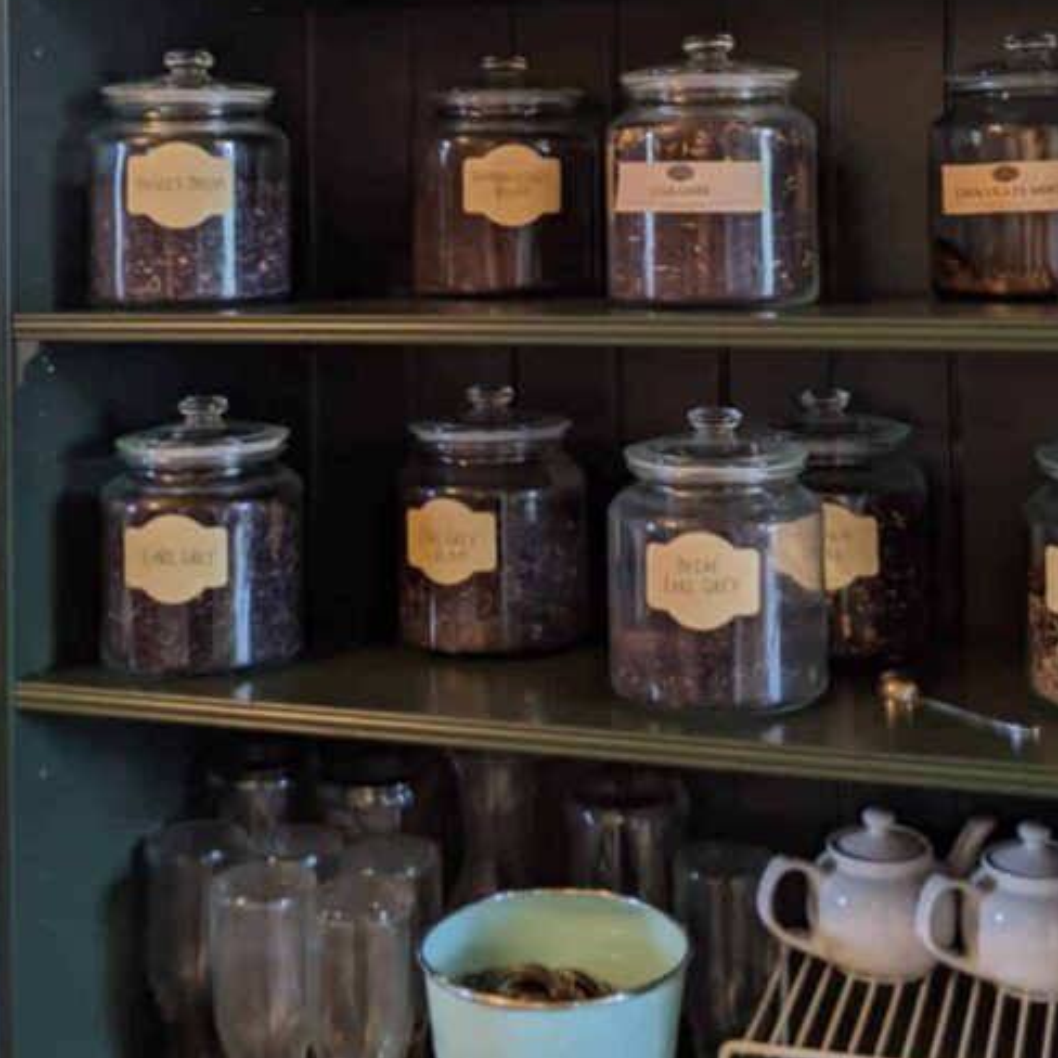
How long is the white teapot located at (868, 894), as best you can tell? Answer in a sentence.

That's around 15cm.

